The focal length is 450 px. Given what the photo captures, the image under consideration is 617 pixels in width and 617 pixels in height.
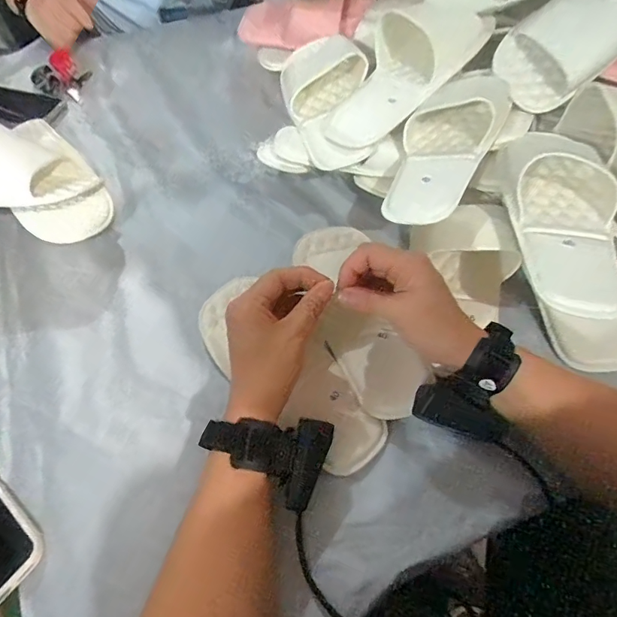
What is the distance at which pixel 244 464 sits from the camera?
0.313 meters

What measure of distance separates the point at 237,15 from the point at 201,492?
892 millimetres

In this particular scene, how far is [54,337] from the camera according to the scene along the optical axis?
46.6 cm

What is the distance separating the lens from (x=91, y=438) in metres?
0.406

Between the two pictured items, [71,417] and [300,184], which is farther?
[300,184]

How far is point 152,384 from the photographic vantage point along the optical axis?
17.12 inches

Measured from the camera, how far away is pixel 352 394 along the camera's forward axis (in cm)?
40.9

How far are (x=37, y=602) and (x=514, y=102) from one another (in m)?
0.652

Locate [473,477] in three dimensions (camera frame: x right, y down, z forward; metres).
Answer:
(0.140, 0.143, 0.378)

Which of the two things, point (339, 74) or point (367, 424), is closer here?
point (367, 424)

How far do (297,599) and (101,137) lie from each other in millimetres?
639

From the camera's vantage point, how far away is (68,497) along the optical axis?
14.77 inches

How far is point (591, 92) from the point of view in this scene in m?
0.485

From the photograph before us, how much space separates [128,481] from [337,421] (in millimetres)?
190

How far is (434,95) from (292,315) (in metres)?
0.317

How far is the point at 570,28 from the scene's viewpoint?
48.3cm

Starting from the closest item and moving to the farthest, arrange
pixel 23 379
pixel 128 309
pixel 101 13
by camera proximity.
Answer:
1. pixel 23 379
2. pixel 128 309
3. pixel 101 13

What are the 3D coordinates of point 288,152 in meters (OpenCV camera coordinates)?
(-0.025, -0.194, 0.567)

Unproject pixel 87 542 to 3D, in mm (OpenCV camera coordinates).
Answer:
(-179, 190, 355)

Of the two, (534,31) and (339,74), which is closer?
(534,31)

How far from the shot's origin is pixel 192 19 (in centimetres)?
94.9

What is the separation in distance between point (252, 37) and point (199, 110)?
20.2 centimetres

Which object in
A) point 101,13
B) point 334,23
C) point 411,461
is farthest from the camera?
point 101,13
